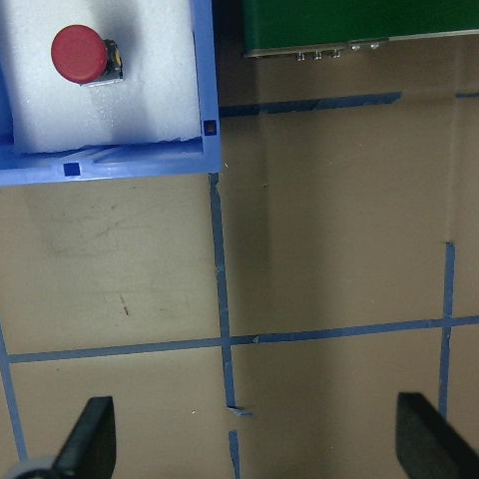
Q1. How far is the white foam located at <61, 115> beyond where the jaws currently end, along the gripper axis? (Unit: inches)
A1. Approximately 10.2 inches

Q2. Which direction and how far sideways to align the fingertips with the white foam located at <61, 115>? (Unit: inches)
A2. Left by 5.9 inches

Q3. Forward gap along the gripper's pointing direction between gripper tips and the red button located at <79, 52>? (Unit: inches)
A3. Approximately 7.0 inches

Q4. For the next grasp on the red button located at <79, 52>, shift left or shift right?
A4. Left

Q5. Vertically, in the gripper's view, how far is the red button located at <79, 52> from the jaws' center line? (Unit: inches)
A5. Up by 6.6 inches

